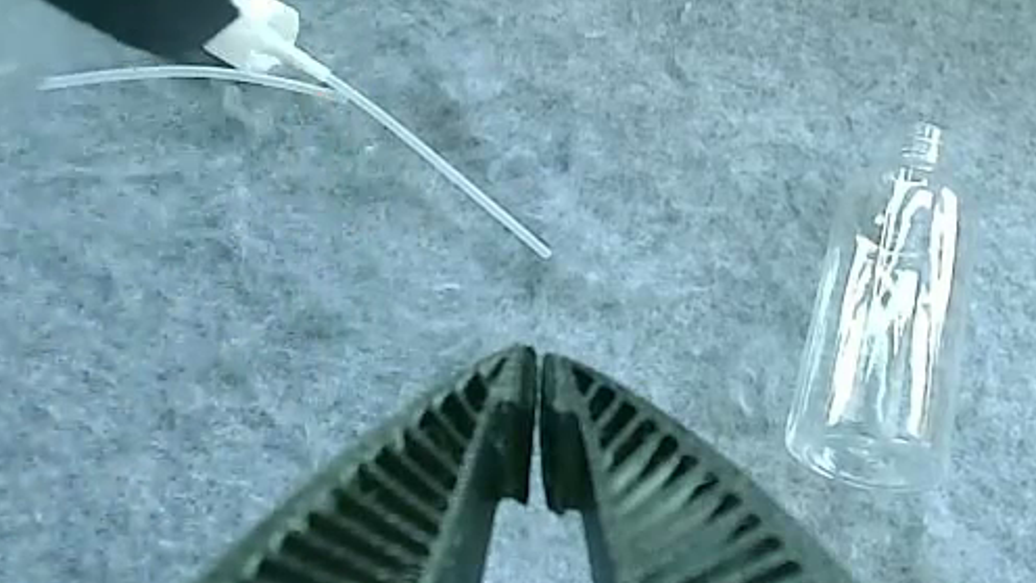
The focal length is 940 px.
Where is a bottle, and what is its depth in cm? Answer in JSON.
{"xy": [874, 400], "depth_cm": 27.6}
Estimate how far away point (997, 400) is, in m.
0.289
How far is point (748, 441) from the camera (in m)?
0.261
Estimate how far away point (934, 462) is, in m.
0.272
